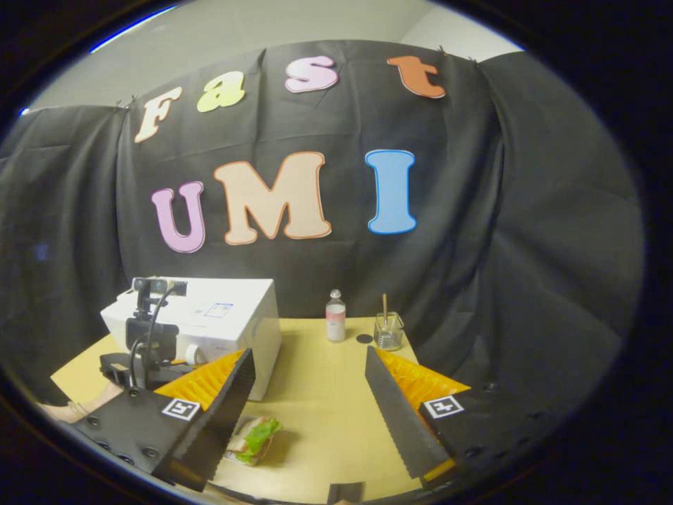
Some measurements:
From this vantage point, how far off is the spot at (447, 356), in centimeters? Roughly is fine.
83

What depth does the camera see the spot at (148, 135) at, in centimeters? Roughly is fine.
61

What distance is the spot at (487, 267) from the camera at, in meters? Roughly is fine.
0.72

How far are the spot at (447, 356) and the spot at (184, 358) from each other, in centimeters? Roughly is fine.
101

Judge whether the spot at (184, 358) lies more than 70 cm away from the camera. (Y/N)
N

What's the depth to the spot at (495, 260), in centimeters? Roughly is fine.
68

